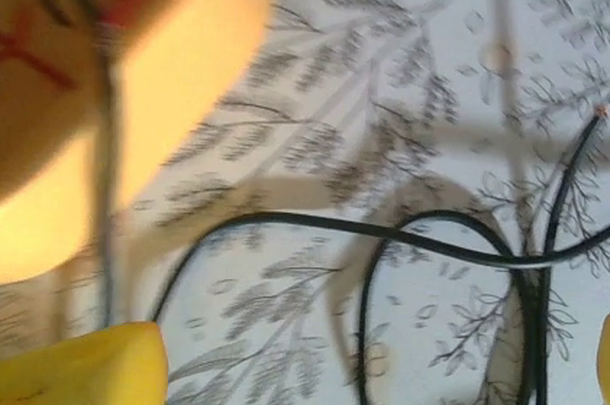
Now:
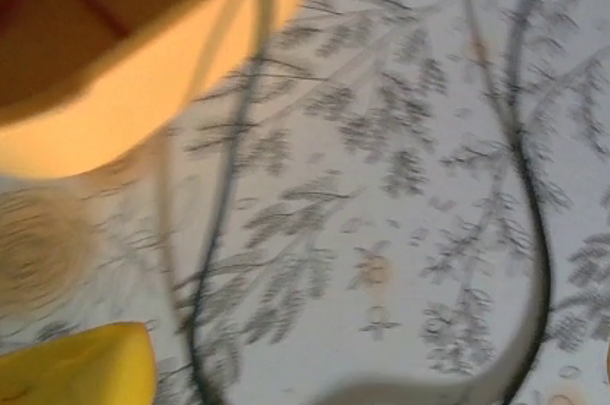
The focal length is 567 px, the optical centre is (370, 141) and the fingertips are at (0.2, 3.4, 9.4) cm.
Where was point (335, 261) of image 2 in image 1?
[327, 350]
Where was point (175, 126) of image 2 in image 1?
[146, 198]
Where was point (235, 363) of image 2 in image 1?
out of view
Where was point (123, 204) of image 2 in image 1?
[98, 295]
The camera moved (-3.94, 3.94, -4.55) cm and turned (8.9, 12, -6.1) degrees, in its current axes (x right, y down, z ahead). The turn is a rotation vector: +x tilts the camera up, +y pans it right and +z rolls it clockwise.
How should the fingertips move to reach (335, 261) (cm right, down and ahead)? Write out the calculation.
Match in image 1: (327, 350)
Lens distortion: small
With the camera's turn undone = (327, 350) rotated by (-8.9, -12, 6.1) degrees = (165, 456)
Parallax in y = 456 - 261 = 195 px
Pixels from centre = 456 - 141 = 315 px
Depth = (focal length * move down - pixels from centre * move ahead) / parallax = (567 * 3.94 - 315 * (-4.55)) / 195 = (2233.98 - (-1433.25)) / 195 = 3667.23 / 195 = 18.8 cm
Right of the camera = (x - centre x) * depth / focal length = (335 - 370) * 18.8 / 567 = -1.2 cm
Down from the camera = (y - centre y) * depth / focal length = (261 - 141) * 18.8 / 567 = 4.0 cm
From the fingertips = (right, down, depth) - fingertips = (-1.2, 4.0, 18.8) - (0.2, 3.4, 9.4) = (-1.4, 0.6, 9.4) cm
Is that point where the fingertips would close? no
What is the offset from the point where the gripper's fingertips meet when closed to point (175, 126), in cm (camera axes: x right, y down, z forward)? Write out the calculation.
Match in image 1: (146, 198)
Lens distortion: small
With the camera's turn undone = (146, 198) rotated by (-8.9, -12, 6.1) degrees = (-26, 267)
Parallax in x = -26 - 175 = -201 px
Pixels from centre = -26 - 370 = -396 px
Depth = (focal length * move right - pixels from centre * move ahead) / parallax = (567 * (-3.94) - (-396) * (-4.55)) / (-201) = (-2233.98 - 1801.8) / (-201) = -4035.78 / (-201) = 20.1 cm
Right of the camera = (x - centre x) * depth / focal length = (175 - 370) * 20.1 / 567 = -6.9 cm
Down from the camera = (y - centre y) * depth / focal length = (126 - 141) * 20.1 / 567 = -0.5 cm
From the fingertips = (right, down, depth) - fingertips = (-6.9, -0.5, 20.1) - (0.2, 3.4, 9.4) = (-7.1, -3.9, 10.7) cm
Is that point where the fingertips would close? no
